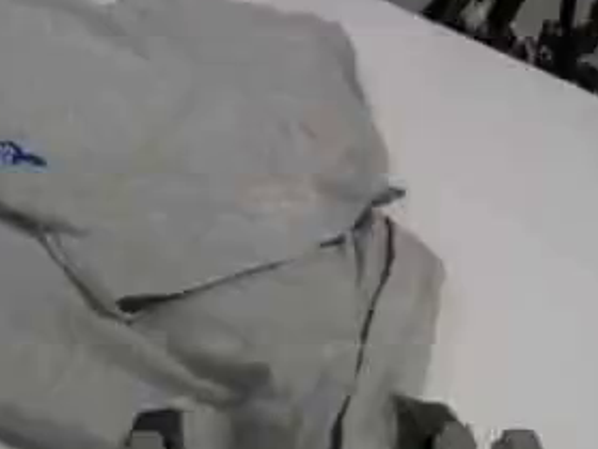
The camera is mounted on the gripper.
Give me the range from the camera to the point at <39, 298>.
27.8 cm
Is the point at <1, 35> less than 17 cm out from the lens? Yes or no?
no
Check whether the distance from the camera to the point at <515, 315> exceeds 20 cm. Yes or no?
yes
